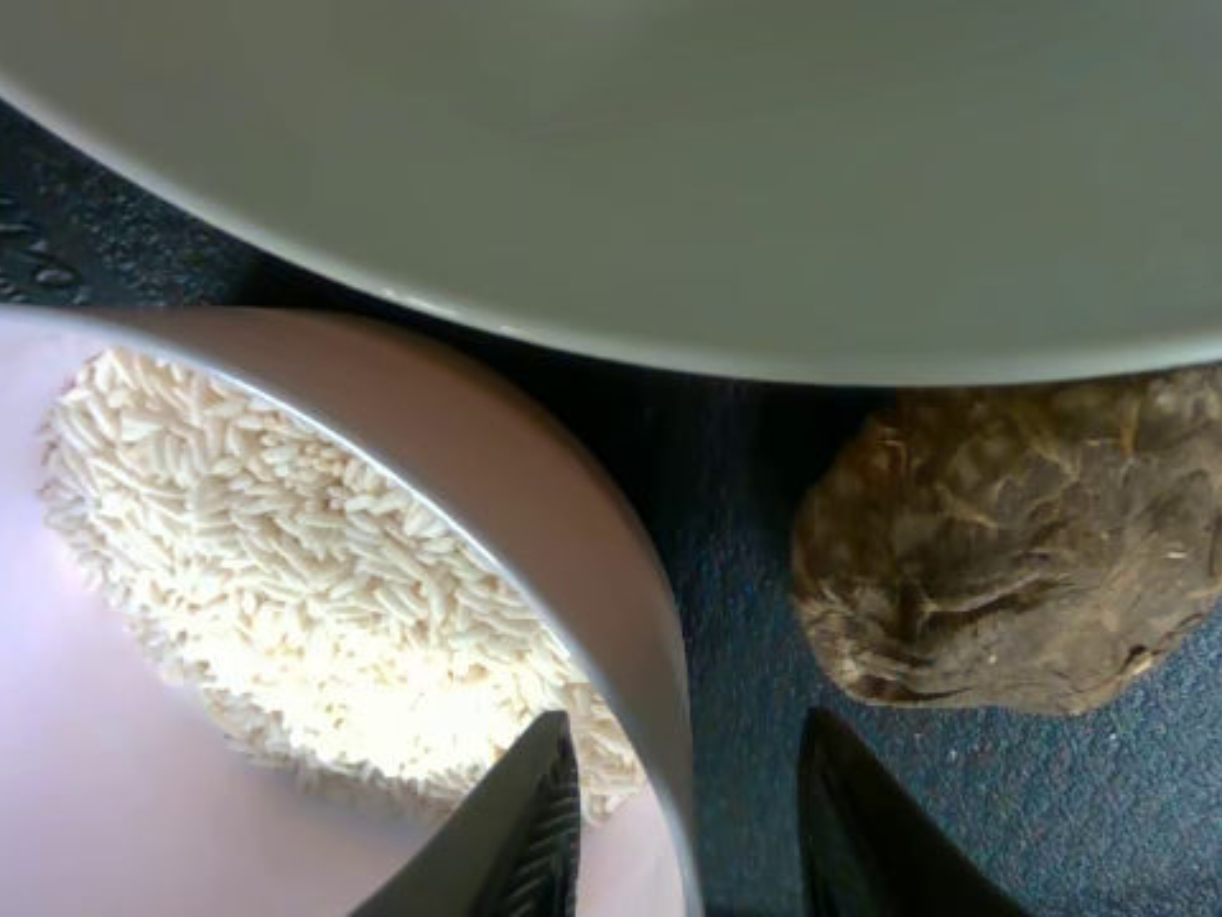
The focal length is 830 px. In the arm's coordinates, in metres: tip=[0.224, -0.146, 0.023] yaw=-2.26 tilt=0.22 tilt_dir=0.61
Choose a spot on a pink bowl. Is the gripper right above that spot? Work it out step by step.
Pink bowl: pixel (31, 739)
Where the gripper would land: (730, 609)
Offset right in the picture: about -0.100 m
Offset up in the picture: about -0.019 m
Picture right, in the arm's axes = (cos(yaw), sin(yaw)) = (cos(-2.26), sin(-2.26)) = (-0.636, -0.772)
Picture up, in the arm's axes = (-sin(yaw), cos(yaw)) = (0.772, -0.636)
Move = offset right * picture right + offset up * picture up = -0.100 * (-0.636, -0.772) + (-0.019) * (0.772, -0.636) = (0.049, 0.089) m
Goal = tip + move = (0.224, -0.146) + (0.049, 0.089) = (0.273, -0.057) m
Distance to move = sqrt(0.049^2 + 0.089^2) = 0.102 m
Lined up (within 0.02 m)? 0.102 >= 0.02, so no
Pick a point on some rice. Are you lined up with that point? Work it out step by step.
Rice: pixel (314, 587)
Where the gripper would land: (730, 609)
Offset right in the picture: about -0.052 m
Offset up in the picture: about 0.010 m
Picture right, in the arm's axes = (cos(yaw), sin(yaw)) = (cos(-2.26), sin(-2.26)) = (-0.636, -0.772)
Picture up, in the arm's axes = (-sin(yaw), cos(yaw)) = (0.772, -0.636)
Move = offset right * picture right + offset up * picture up = -0.052 * (-0.636, -0.772) + 0.010 * (0.772, -0.636) = (0.041, 0.034) m
Goal = tip + move = (0.224, -0.146) + (0.041, 0.034) = (0.265, -0.112) m
Distance to move = sqrt(0.041^2 + 0.034^2) = 0.053 m
Lined up (within 0.02 m)? 0.053 >= 0.02, so no
